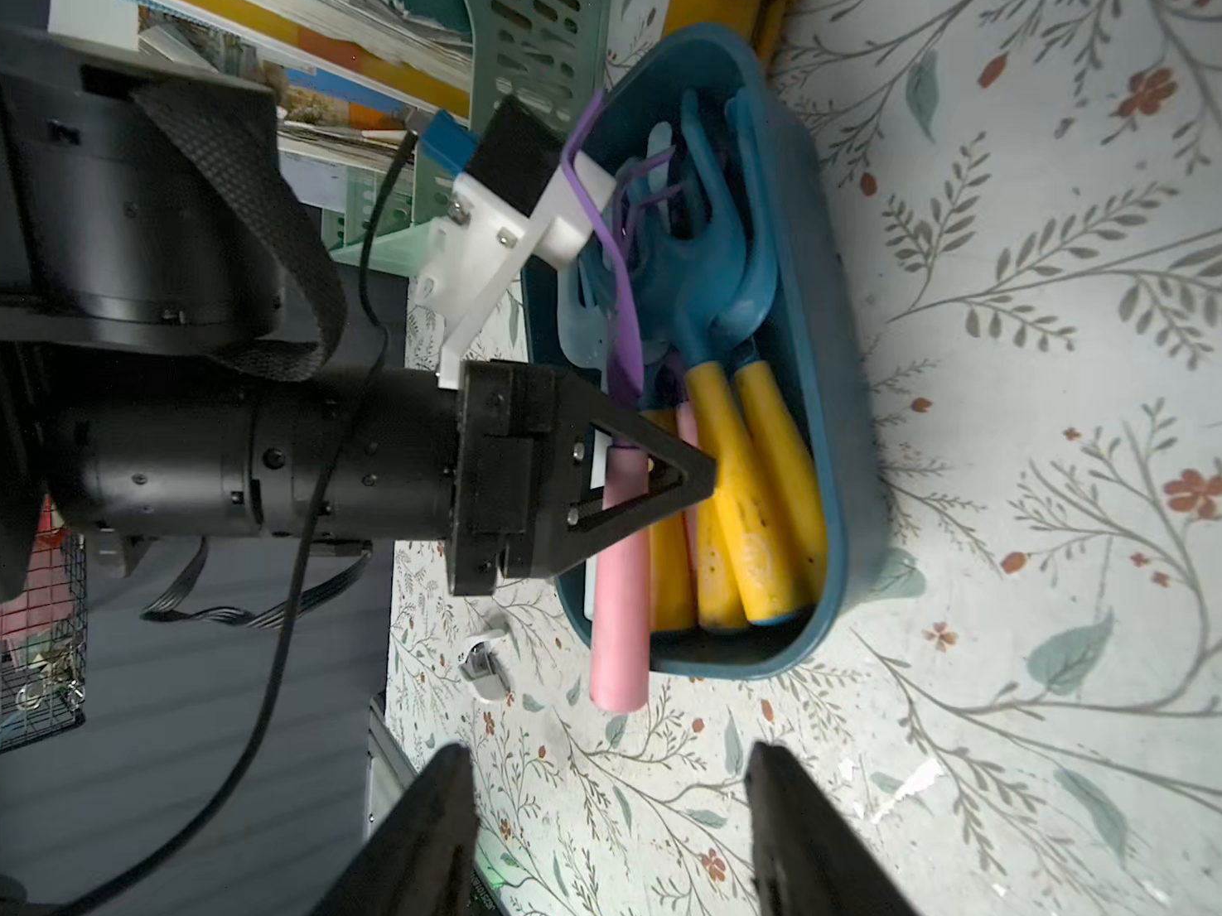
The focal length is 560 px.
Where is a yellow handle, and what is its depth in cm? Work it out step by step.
Location: (771, 585)
Edge pixels: (699, 365), (781, 617)
Size in the image = √((781 - 699)² + (617 - 365)²) = 265 px
Real size ≈ 10.4 cm
Depth = focal length · real size / size in the image = 560 · 10.4 / 265 = 22.0 cm
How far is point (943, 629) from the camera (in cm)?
21.6
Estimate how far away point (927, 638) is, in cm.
22.0
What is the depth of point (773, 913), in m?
0.084
